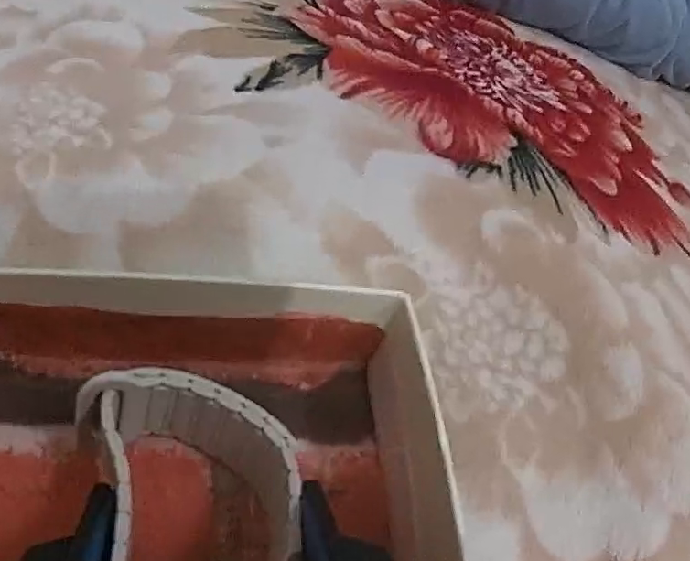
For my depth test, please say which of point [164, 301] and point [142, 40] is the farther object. point [142, 40]
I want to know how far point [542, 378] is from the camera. 18.2 centimetres
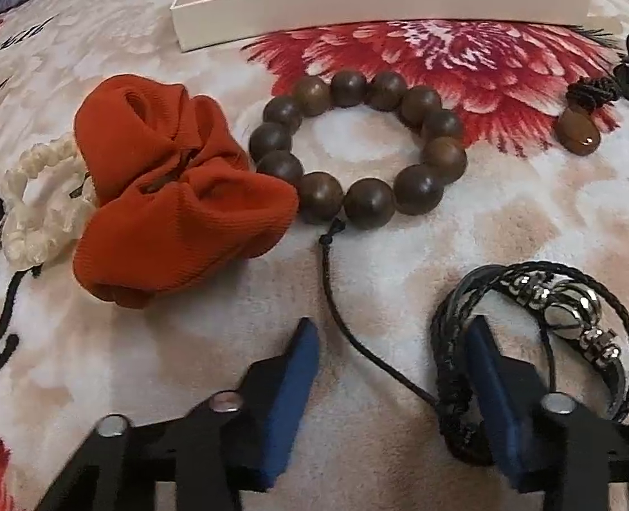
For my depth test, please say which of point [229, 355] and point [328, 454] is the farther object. point [229, 355]
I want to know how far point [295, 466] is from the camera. 10.2 centimetres
